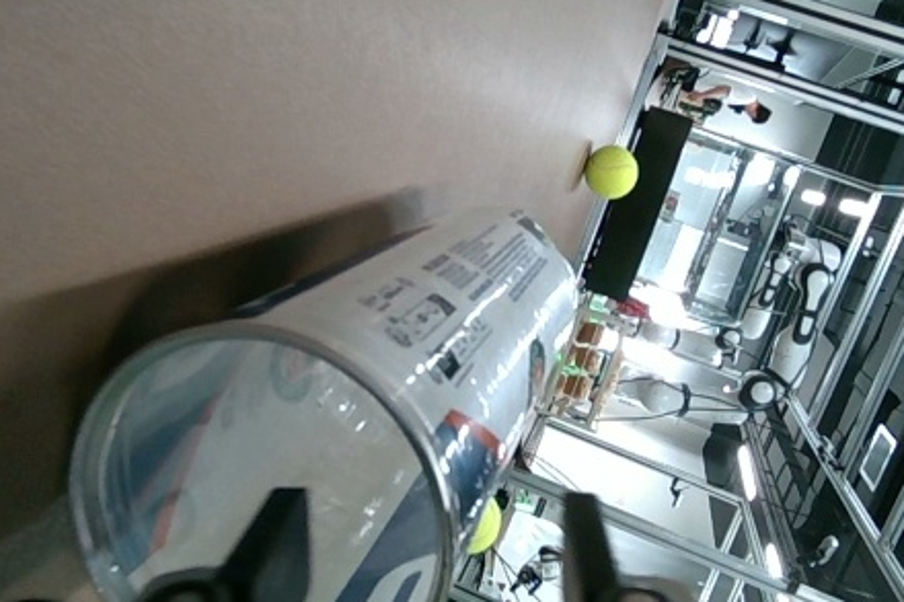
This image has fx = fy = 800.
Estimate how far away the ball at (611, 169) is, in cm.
100.0
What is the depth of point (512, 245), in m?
0.25
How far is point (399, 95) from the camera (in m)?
0.25
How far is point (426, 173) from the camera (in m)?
0.31
